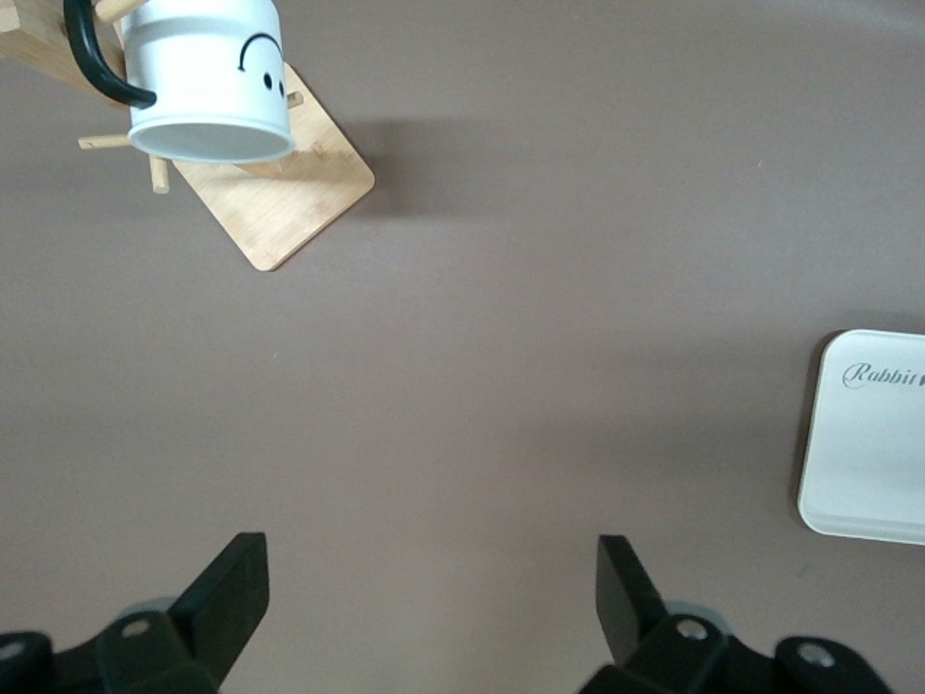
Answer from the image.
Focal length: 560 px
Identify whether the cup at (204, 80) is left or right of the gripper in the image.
The answer is left.
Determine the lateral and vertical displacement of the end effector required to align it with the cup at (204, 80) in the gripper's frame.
It's 5.1 in left and 7.7 in up in the gripper's frame.
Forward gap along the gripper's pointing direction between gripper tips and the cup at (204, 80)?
The cup at (204, 80): 5.9 in.
